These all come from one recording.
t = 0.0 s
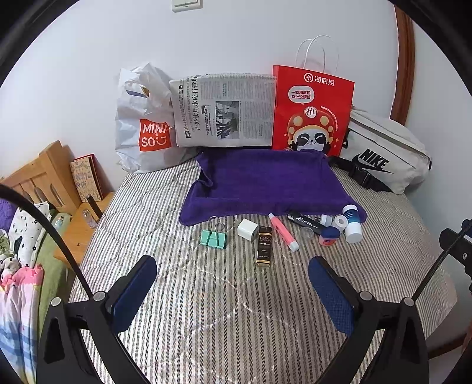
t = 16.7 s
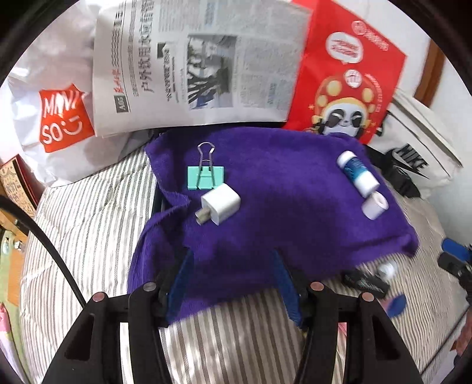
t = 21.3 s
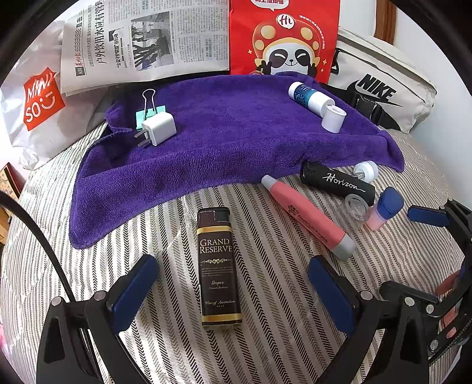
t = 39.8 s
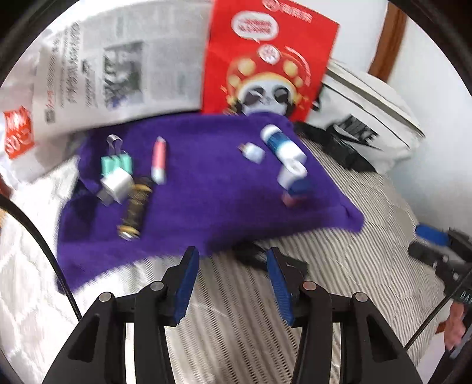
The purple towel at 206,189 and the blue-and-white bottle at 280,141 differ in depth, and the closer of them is the purple towel.
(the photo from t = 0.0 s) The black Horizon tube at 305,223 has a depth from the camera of 12.7in.
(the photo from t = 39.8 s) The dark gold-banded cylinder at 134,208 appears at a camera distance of 6.8in.
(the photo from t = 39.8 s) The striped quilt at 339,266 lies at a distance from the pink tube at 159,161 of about 10.2in.
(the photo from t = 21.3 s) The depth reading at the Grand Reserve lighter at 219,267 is 4.0in.
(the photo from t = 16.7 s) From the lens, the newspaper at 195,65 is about 6.5in away.
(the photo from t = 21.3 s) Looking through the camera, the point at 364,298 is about 2.2in away.
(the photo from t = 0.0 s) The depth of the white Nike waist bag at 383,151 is 14.6in.
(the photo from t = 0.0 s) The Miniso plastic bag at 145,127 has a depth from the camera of 15.1in.
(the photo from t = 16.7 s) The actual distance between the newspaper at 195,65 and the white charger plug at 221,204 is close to 6.6in.
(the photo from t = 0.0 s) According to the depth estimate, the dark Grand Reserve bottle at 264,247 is 11.5in from the camera.
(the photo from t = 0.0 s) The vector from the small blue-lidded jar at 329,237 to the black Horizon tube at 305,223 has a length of 2.2in.
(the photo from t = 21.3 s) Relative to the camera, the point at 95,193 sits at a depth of 4.2in.
